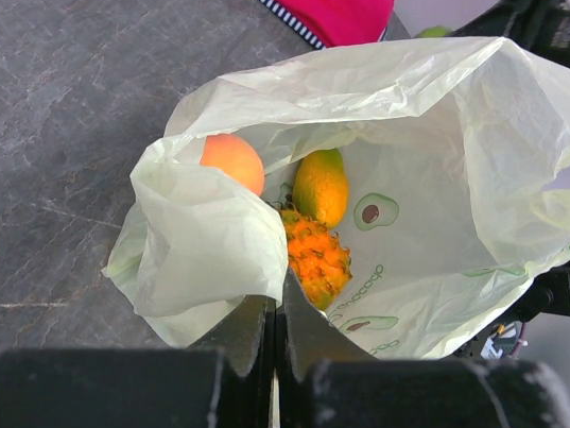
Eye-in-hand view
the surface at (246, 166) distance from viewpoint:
12.8 inches
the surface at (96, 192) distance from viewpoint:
15.1 inches
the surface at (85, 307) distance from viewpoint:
13.9 inches
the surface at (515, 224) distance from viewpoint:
11.2 inches
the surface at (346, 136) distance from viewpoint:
17.0 inches
